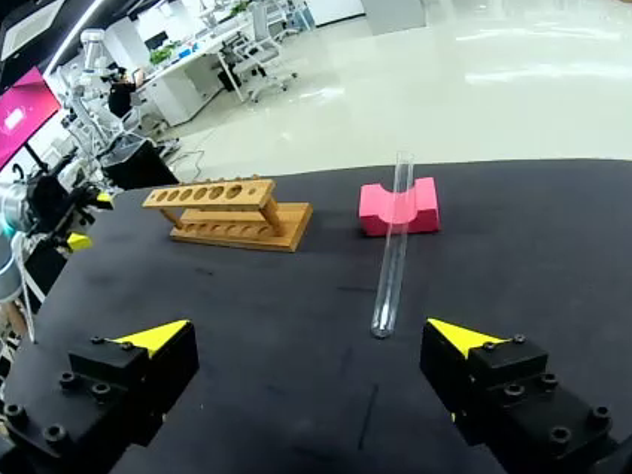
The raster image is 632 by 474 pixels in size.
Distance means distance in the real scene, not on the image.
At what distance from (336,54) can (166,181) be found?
245.9 cm

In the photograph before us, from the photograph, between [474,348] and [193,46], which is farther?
[193,46]

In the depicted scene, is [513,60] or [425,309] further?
[513,60]

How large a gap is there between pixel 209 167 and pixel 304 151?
0.892 m

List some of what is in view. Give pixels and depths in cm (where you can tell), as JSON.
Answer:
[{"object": "rack", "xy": [225, 212]}, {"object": "tube", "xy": [389, 258], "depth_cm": 30.9}]

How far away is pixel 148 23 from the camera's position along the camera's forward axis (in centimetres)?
473.3

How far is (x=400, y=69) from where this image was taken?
2424 millimetres

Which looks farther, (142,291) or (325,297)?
(142,291)

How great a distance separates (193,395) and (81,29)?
267.30 inches

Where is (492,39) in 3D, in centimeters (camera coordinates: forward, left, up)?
(226.2, -172.9, 189.0)

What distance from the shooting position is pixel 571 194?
0.870ft

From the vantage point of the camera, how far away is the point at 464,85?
192.6 cm

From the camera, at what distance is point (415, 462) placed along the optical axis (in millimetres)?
184

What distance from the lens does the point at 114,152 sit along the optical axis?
222.2 cm

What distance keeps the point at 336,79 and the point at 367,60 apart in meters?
0.462

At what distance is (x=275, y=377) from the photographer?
0.904 feet

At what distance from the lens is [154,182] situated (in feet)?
6.656

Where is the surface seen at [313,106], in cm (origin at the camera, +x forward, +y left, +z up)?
(249.5, 2.0, 109.5)
